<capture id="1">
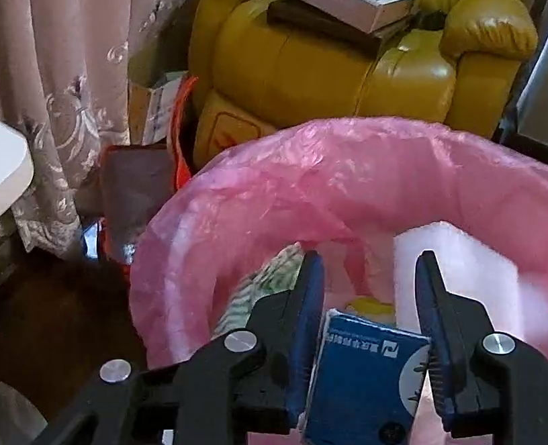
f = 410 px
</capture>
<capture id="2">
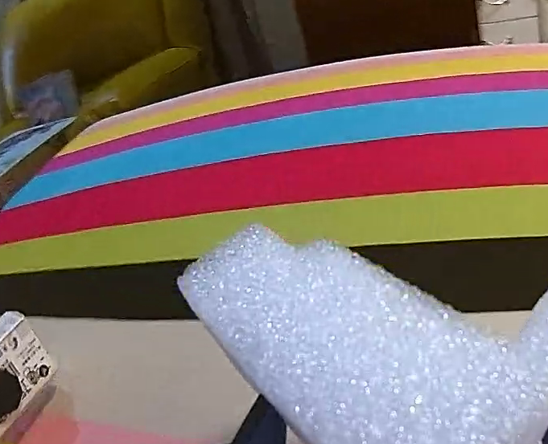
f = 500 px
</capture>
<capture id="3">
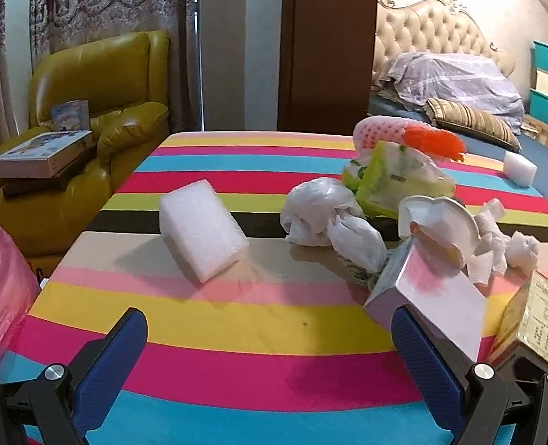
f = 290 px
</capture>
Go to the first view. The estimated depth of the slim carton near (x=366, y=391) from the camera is 3.5 in.
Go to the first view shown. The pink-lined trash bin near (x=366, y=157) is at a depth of 9.5 in.
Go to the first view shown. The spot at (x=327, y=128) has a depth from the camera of 9.2 in.
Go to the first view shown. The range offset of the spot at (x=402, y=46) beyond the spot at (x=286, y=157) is 26.5 in.
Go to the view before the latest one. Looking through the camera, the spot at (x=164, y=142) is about 16.8 in away.
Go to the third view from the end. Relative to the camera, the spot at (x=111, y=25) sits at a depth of 33.2 in.
